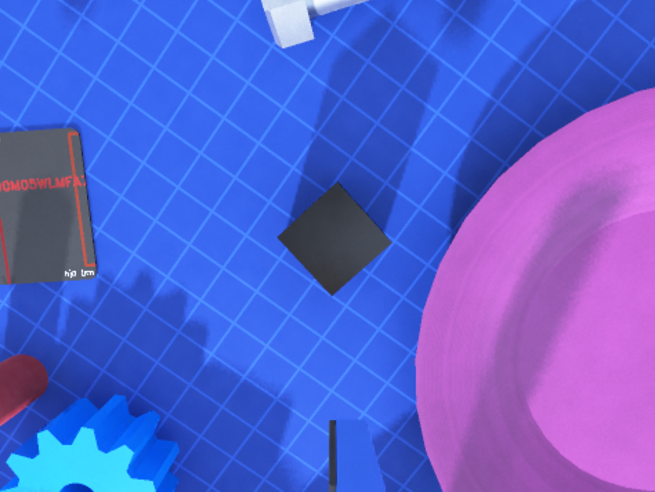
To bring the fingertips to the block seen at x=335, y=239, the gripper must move 6 centimeters to the right, 5 centimeters up and 3 centimeters forward.
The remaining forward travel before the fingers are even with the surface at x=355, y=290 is 5 centimeters.
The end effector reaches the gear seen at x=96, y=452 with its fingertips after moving 2 centimeters to the left, 2 centimeters down and 3 centimeters forward.
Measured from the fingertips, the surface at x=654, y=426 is 18 centimeters away.
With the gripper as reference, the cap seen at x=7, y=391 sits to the left.
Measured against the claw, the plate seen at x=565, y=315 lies right.
